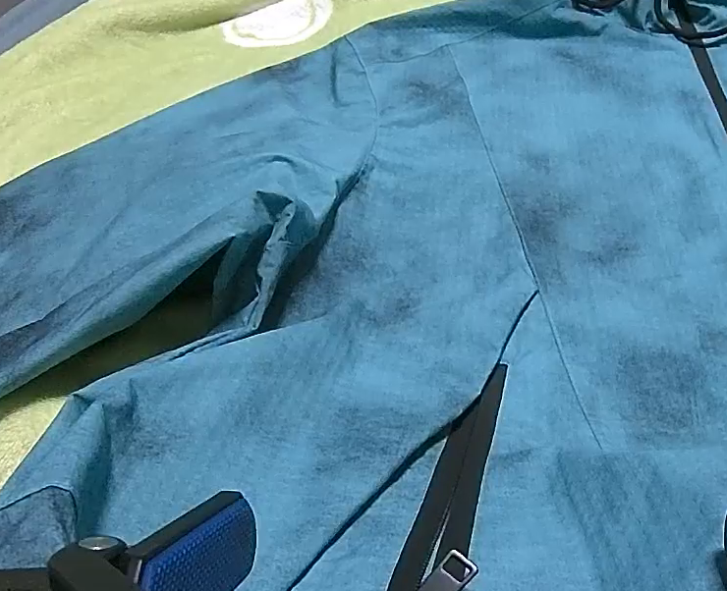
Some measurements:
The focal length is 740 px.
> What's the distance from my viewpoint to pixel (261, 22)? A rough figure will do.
roughly 77 centimetres
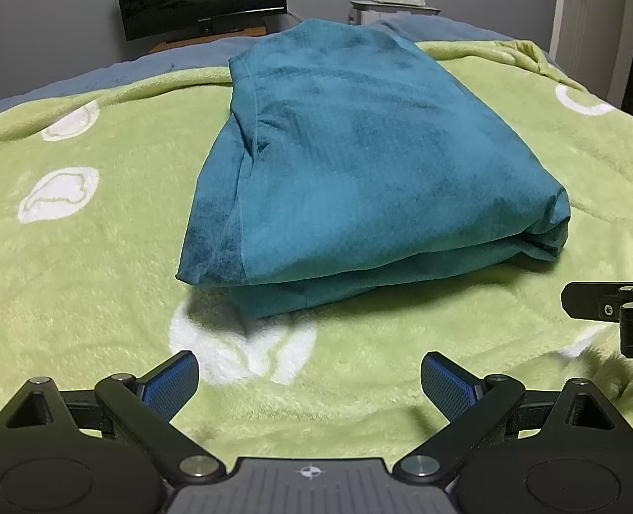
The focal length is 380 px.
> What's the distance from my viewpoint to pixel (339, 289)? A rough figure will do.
roughly 25 centimetres
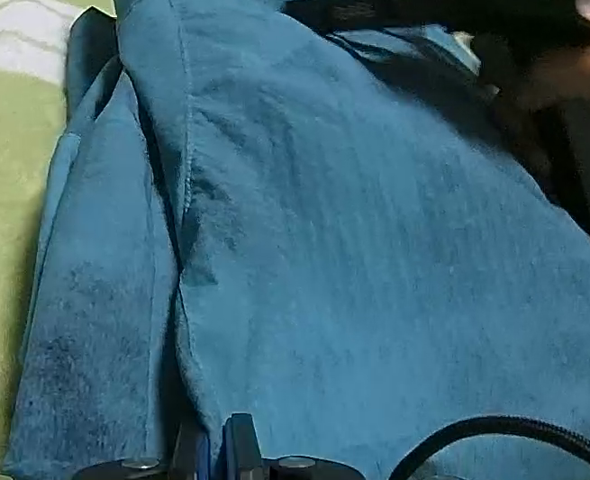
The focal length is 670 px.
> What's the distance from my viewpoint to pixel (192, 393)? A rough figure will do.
roughly 16 centimetres
